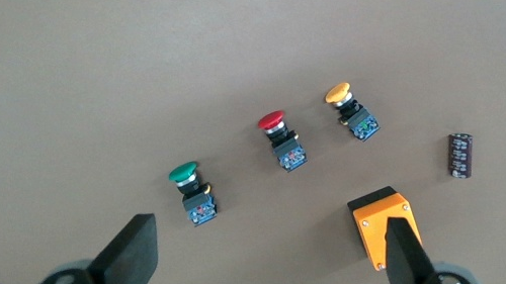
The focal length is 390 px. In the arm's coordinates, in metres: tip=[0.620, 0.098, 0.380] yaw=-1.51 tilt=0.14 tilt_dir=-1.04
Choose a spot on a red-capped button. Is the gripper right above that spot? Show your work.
Red-capped button: pixel (270, 120)
Where the gripper would land: (255, 113)
Error right in the picture ~ 0.019 m
Error up in the picture ~ -0.007 m
Picture right, in the arm's axes = (cos(yaw), sin(yaw)) = (cos(-1.51), sin(-1.51)) = (0.061, -0.998)
Picture up, in the arm's axes = (-sin(yaw), cos(yaw)) = (0.998, 0.061)
Move = error right * picture right + error up * picture up = 0.019 * (0.061, -0.998) + (-0.007) * (0.998, 0.061) = (-0.006, -0.019) m
New position = tip + move = (0.620, 0.098) + (-0.006, -0.019) = (0.614, 0.079) m
Distance to move = sqrt((-0.006)**2 + (-0.019)**2) = 0.01992 m
Lined up (within 0.02 m)? 0.01992 < 0.02, so yes
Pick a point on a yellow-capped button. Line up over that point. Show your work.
Yellow-capped button: pixel (340, 92)
Where the gripper would land: (255, 113)
Error right in the picture ~ 0.113 m
Error up in the picture ~ 0.028 m
Picture right, in the arm's axes = (cos(yaw), sin(yaw)) = (cos(-1.51), sin(-1.51)) = (0.061, -0.998)
Picture up, in the arm's axes = (-sin(yaw), cos(yaw)) = (0.998, 0.061)
Move = error right * picture right + error up * picture up = 0.113 * (0.061, -0.998) + 0.028 * (0.998, 0.061) = (0.035, -0.111) m
New position = tip + move = (0.620, 0.098) + (0.035, -0.111) = (0.655, -0.013) m
Distance to move = sqrt(0.035**2 + (-0.111)**2) = 0.116 m
Lined up before moving (within 0.02 m)? 0.116 >= 0.02, so no
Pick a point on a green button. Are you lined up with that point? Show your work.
Green button: pixel (184, 171)
Where the gripper would land: (255, 113)
Error right in the picture ~ -0.095 m
Error up in the picture ~ -0.070 m
Picture right, in the arm's axes = (cos(yaw), sin(yaw)) = (cos(-1.51), sin(-1.51)) = (0.061, -0.998)
Picture up, in the arm's axes = (-sin(yaw), cos(yaw)) = (0.998, 0.061)
Move = error right * picture right + error up * picture up = -0.095 * (0.061, -0.998) + (-0.070) * (0.998, 0.061) = (-0.076, 0.091) m
New position = tip + move = (0.620, 0.098) + (-0.076, 0.091) = (0.544, 0.189) m
Distance to move = sqrt((-0.076)**2 + 0.091**2) = 0.119 m
Lined up (within 0.02 m)? 0.119 >= 0.02, so no
